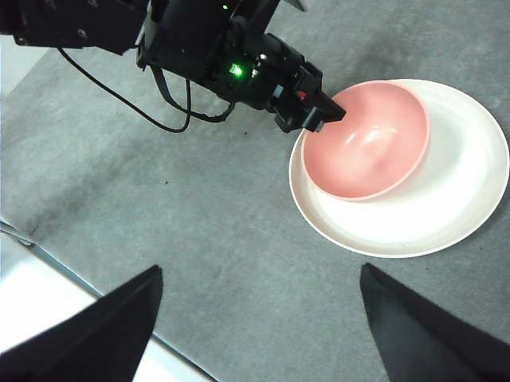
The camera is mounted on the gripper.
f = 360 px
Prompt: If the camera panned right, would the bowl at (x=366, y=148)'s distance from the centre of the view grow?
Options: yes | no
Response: no

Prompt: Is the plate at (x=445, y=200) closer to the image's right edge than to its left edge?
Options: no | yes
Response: yes

